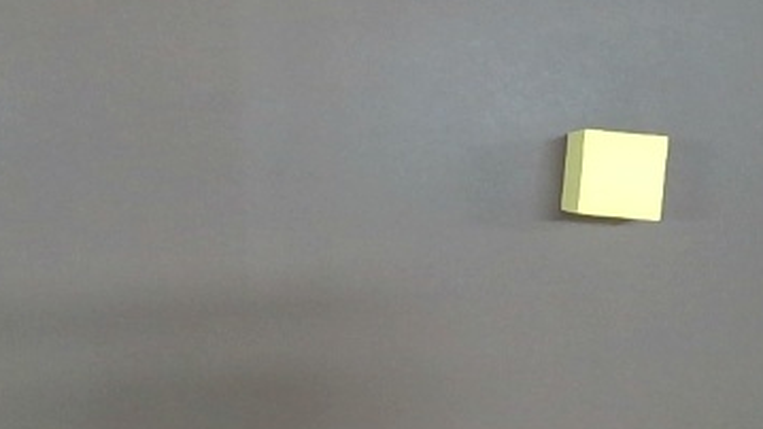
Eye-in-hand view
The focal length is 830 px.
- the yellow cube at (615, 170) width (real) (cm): 7
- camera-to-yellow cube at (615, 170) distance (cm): 60
